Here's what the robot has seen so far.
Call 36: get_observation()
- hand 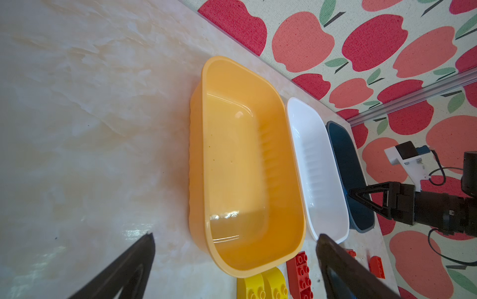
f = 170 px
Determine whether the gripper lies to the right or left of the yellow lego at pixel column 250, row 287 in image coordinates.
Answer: left
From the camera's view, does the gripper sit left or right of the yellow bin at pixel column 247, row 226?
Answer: left
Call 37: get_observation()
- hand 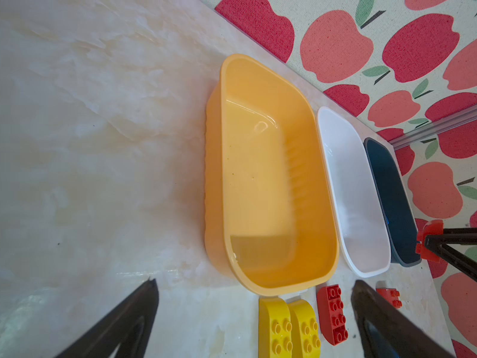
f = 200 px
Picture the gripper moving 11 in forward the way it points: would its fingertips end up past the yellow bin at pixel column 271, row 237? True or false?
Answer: true
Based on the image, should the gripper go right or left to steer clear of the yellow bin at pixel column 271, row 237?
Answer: left
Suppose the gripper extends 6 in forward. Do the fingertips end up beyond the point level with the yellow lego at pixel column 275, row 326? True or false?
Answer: true
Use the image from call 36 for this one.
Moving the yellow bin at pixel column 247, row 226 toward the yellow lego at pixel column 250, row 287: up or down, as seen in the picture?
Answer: down
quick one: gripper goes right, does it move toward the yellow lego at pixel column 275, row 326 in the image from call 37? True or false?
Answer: true
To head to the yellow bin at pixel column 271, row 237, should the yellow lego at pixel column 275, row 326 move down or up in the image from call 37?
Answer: up
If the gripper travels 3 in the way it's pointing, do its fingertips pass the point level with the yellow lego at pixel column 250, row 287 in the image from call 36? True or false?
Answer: true
